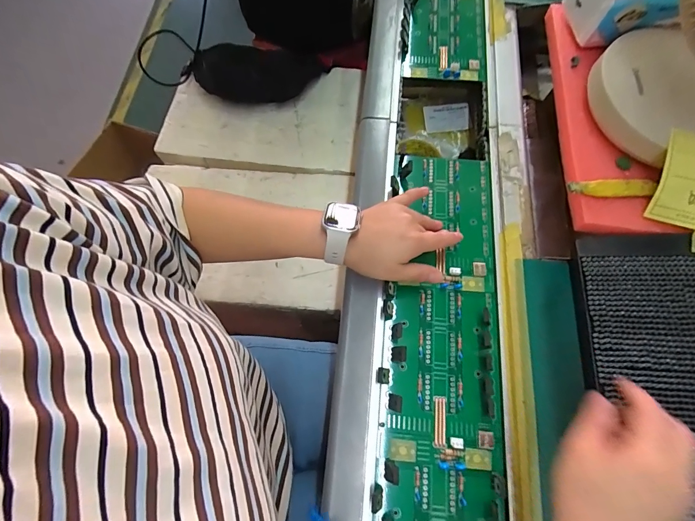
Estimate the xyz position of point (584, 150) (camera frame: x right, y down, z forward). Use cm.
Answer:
(28.5, -13.3, 43.1)

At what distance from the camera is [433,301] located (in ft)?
1.334

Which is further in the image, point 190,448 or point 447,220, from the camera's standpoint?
point 447,220

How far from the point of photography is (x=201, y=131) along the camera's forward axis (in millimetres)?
768

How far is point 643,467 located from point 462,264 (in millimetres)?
237

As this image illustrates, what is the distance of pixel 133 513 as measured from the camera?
0.188 m

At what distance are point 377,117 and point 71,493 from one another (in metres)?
0.470

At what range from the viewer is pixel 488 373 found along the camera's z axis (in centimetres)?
37.7

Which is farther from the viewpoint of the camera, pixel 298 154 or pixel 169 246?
pixel 298 154

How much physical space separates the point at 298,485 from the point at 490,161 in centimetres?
50.7

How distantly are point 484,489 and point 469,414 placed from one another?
0.065 meters

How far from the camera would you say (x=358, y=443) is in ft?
1.165

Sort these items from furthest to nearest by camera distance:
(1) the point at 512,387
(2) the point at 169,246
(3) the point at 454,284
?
(3) the point at 454,284
(1) the point at 512,387
(2) the point at 169,246

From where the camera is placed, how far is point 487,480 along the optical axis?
34.3 centimetres

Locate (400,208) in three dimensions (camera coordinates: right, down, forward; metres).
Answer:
(0.056, -0.054, 0.377)

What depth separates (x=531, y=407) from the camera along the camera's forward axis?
35.2cm

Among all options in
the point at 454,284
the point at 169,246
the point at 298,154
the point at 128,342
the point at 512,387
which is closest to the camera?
the point at 128,342

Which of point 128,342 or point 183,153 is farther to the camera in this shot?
point 183,153

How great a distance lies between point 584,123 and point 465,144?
173 mm

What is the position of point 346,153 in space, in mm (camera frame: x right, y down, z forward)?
(-3, -223, 744)

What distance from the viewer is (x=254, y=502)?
0.839 feet

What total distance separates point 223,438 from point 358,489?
6.25 inches

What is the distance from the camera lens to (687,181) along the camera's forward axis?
37.0 centimetres
